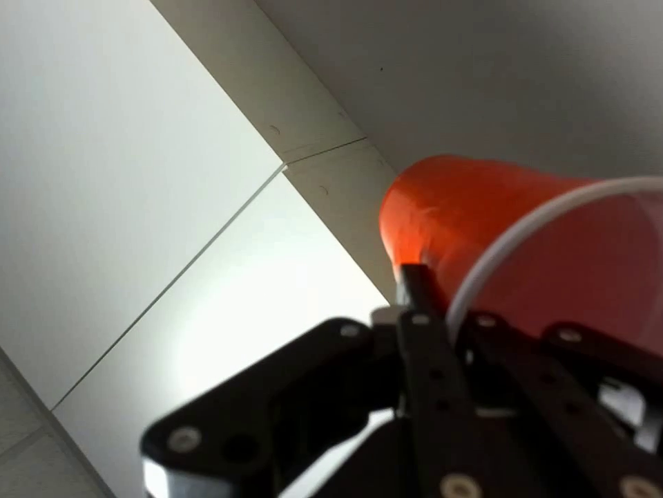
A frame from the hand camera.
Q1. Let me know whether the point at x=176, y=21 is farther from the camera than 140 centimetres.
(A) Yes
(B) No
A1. B

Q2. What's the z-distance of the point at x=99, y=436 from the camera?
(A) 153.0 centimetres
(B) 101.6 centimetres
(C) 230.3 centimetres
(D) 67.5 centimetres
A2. B

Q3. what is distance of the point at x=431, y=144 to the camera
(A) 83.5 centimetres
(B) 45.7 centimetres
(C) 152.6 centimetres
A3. A

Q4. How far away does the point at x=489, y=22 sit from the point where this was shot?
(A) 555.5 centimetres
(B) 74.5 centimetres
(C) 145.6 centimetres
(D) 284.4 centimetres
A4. B

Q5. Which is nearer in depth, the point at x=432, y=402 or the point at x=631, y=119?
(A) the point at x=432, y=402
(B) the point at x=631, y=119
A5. A

